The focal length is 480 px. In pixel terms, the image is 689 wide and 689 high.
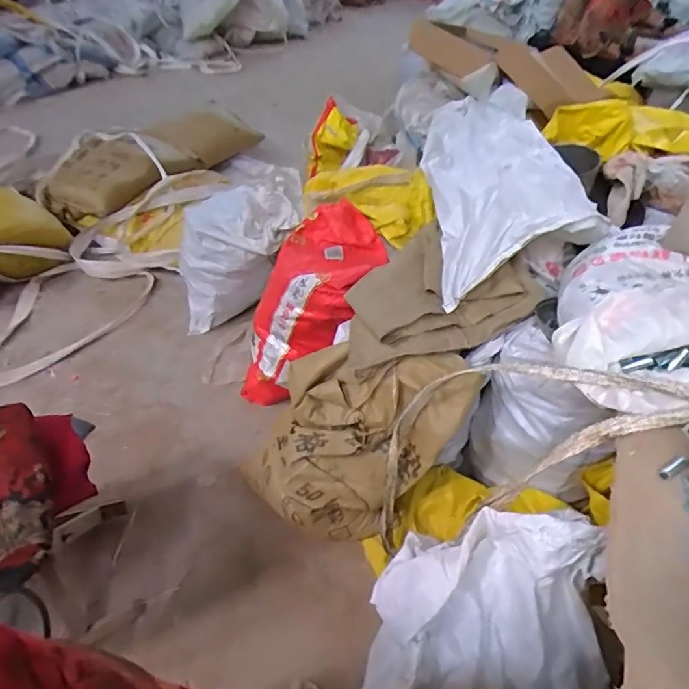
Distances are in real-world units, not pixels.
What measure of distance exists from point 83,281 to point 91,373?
372mm

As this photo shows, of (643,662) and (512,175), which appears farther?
(512,175)

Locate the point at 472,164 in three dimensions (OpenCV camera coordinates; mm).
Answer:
(296, -414, 1115)

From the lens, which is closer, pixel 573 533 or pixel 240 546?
pixel 573 533

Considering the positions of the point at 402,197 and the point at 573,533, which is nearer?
the point at 573,533

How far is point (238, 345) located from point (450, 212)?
70.9 centimetres

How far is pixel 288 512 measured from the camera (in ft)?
3.095

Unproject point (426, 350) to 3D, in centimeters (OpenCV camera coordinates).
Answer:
(14.7, 1.0, 86.4)

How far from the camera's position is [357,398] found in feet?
3.038

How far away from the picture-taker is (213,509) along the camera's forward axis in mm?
1031

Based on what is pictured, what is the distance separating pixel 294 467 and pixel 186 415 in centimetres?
41.1

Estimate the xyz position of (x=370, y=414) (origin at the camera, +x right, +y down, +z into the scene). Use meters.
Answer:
(0.049, 0.134, 0.926)

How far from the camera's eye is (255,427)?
1.170 meters

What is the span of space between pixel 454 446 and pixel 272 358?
1.515ft

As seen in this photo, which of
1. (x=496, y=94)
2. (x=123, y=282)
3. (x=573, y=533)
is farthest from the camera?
(x=123, y=282)

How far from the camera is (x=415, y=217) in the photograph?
43.32 inches

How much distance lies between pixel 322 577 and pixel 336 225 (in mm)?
734

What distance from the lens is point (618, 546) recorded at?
493 millimetres

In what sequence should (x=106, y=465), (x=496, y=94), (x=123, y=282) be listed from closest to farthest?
1. (x=106, y=465)
2. (x=496, y=94)
3. (x=123, y=282)

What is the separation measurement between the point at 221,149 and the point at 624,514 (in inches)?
82.92

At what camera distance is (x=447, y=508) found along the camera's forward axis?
38.51 inches

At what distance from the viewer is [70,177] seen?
5.407 ft

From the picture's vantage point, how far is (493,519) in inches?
25.73
